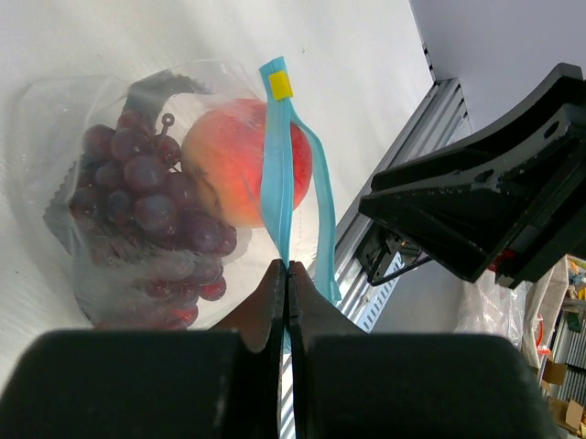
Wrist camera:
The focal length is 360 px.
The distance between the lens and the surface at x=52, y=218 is 242 mm.
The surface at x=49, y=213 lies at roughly 241 mm from the camera.
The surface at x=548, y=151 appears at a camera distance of 145 mm.
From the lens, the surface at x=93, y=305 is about 243 mm away.
